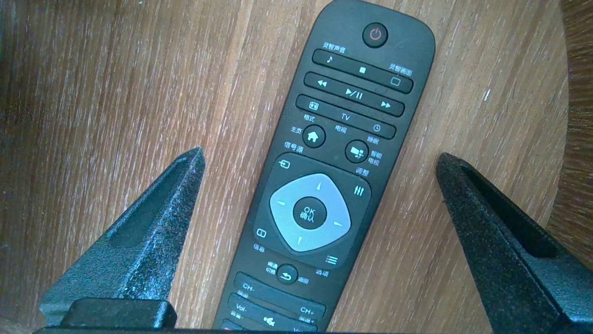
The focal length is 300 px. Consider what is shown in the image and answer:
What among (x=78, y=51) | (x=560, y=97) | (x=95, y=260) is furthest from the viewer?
(x=78, y=51)

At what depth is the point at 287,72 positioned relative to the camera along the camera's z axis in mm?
134

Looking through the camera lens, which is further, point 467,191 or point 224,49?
point 224,49

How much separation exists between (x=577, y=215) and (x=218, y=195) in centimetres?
15.0

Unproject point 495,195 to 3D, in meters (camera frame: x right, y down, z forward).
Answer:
(0.062, 0.008, 0.093)

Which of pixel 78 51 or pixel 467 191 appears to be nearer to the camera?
pixel 467 191

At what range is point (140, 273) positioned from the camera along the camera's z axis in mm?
71

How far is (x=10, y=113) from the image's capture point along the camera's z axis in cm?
15.8

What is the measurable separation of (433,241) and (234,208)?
9.4cm

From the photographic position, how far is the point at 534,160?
0.410 feet

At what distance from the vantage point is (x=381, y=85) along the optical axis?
0.112m

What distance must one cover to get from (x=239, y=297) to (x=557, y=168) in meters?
0.145

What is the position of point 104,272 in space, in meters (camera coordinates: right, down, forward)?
(-0.043, 0.023, 0.067)

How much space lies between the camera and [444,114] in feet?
0.418

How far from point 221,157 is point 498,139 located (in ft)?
0.403

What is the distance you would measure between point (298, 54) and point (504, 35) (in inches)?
3.30

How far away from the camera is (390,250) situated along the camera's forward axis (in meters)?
0.140

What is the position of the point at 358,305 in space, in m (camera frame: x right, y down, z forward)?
(0.030, 0.065, 0.146)

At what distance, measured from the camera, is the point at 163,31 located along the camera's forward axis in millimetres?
139

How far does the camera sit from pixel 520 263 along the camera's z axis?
2.80 inches

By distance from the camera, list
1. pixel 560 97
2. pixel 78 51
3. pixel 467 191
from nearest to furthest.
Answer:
pixel 467 191 < pixel 560 97 < pixel 78 51

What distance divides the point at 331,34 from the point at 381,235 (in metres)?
0.090
